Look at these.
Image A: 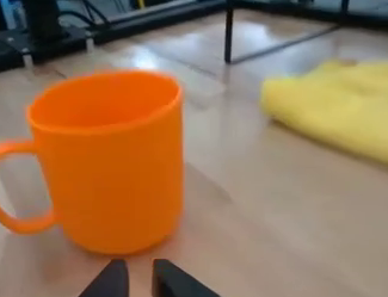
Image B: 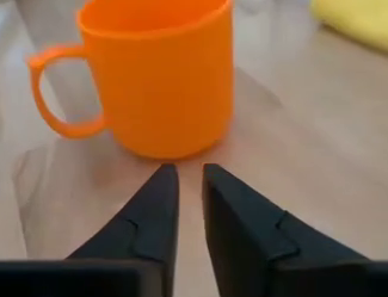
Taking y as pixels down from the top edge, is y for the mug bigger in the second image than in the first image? no
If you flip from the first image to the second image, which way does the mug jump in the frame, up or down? up
